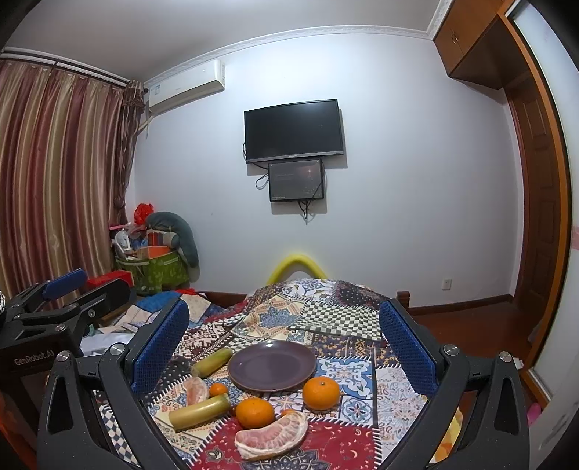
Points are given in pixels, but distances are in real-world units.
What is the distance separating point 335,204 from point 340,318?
1.061 metres

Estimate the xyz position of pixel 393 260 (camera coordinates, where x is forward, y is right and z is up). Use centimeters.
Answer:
(157.6, 78.3, -18.6)

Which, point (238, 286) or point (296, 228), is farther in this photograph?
point (238, 286)

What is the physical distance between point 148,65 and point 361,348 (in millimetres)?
2722

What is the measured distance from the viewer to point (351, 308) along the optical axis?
72.8 centimetres

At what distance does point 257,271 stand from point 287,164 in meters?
0.860

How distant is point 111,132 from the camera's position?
152.5cm

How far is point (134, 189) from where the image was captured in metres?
1.948

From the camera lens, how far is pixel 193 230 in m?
1.859

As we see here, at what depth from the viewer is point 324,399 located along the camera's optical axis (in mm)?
298

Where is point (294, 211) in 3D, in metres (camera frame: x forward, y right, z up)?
(1.672, 0.035, 0.174)

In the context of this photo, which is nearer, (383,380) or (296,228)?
(383,380)

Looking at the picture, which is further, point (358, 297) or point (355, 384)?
point (358, 297)

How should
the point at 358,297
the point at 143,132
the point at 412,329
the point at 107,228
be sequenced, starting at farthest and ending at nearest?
the point at 143,132 > the point at 107,228 > the point at 358,297 > the point at 412,329

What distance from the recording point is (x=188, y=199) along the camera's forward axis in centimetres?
183.4

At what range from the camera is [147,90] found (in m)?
1.759

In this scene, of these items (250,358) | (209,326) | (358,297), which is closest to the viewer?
(250,358)

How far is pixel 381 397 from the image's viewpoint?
32.2cm

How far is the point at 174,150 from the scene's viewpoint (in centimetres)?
181.0

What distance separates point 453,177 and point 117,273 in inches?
94.58

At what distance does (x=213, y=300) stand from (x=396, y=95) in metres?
1.919

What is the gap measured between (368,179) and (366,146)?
24.3 centimetres

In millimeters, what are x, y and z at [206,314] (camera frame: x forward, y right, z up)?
(1088, -432, -415)
